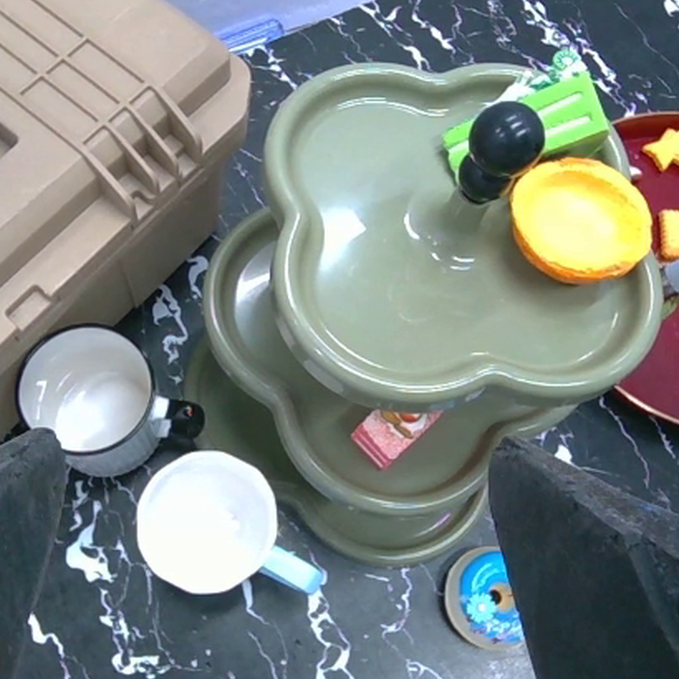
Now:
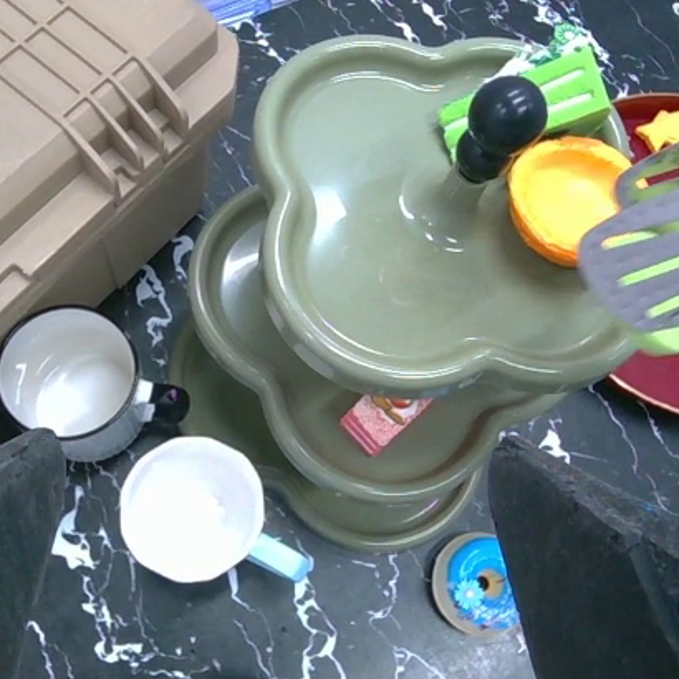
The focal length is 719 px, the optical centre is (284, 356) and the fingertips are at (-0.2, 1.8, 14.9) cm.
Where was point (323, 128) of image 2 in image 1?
[331, 152]
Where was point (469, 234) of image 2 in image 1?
[473, 252]
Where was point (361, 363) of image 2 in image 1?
[369, 378]
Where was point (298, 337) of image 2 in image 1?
[308, 353]
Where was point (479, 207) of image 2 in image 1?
[482, 227]
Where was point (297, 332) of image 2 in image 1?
[306, 348]
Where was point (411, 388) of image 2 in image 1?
[418, 402]
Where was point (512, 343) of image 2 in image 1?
[516, 358]
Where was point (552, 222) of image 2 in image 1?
[553, 241]
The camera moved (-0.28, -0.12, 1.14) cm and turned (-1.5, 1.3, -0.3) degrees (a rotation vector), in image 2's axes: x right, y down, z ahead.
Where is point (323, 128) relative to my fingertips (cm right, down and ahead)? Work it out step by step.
Match in image 1: (331, 152)
Lens distortion: small
Without the rotation = (331, 152) rotated by (1.5, -1.3, 0.3) degrees = (316, 132)
Shift in x = 316 − 323 = -7 px, too small to triangulate
Depth by eye ≈ 33.8 cm
Right of the camera = (x − centre x) × depth ÷ focal length = (323 − 284) × 33.8 ÷ 719 = 1.8 cm
Down from the camera = (y − centre y) × depth ÷ focal length = (128 − 356) × 33.8 ÷ 719 = -10.7 cm
From the fingertips = (right, down, depth) − fingertips = (1.8, -10.7, 33.8) − (-0.2, 1.8, 14.9) = (2.0, -12.5, 18.9) cm
Would closing now pinch that exact spot? no
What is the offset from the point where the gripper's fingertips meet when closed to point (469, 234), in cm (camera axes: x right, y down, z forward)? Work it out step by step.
Match in image 1: (473, 252)
Lens distortion: small
Without the rotation = (473, 252) rotated by (1.5, -1.3, 0.3) degrees = (457, 234)
Shift in x = 457 − 469 = -12 px
Pixels from centre = 457 − 284 = 173 px
Depth = (focal length × move right − pixels from centre × move ahead) ÷ shift = (719 × (-0.28) − 173 × 1.14) ÷ (-12) = (-201.32 − 197.22) ÷ (-12) = -398.54 ÷ (-12) = 33.2 cm
Right of the camera = (x − centre x) × depth ÷ focal length = (469 − 284) × 33.2 ÷ 719 = 8.5 cm
Down from the camera = (y − centre y) × depth ÷ focal length = (234 − 356) × 33.2 ÷ 719 = -5.6 cm
From the fingertips = (right, down, depth) − fingertips = (8.5, -5.6, 33.2) − (-0.2, 1.8, 14.9) = (8.7, -7.4, 18.3) cm
Would closing now pinch that exact spot? no
